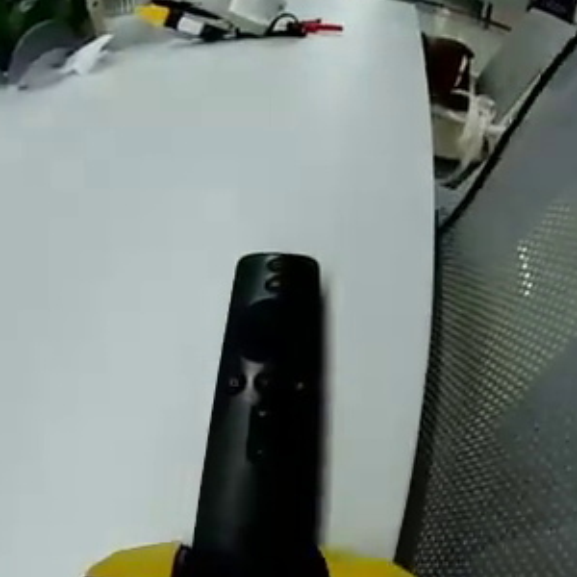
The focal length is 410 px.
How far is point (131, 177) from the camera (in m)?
0.239
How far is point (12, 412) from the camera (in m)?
0.150
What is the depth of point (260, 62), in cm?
37.5
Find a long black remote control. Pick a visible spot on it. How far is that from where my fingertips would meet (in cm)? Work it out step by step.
Where the fingertips would meet: at (244, 496), depth: about 12.4 cm
Long black remote control: at (252, 560), depth: about 10.0 cm
Forward = object depth - fingertip depth = 10.0 - 12.4 = -2.4 cm
Right of the fingertips: about 0.3 cm
Down from the fingertips: about 1.0 cm
Distance = sqrt(forward^2 + right^2 + down^2) = sqrt((-2.4)^2 + 0.3^2 + 1.0^2) = 2.6 cm
